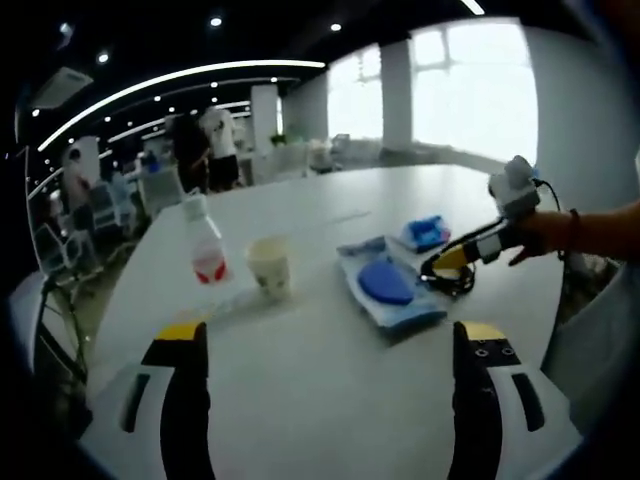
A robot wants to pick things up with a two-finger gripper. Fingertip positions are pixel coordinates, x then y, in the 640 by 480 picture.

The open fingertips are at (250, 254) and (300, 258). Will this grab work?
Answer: Yes

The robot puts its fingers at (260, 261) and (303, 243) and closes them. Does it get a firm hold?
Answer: No

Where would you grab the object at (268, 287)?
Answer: [[243, 269], [296, 261]]

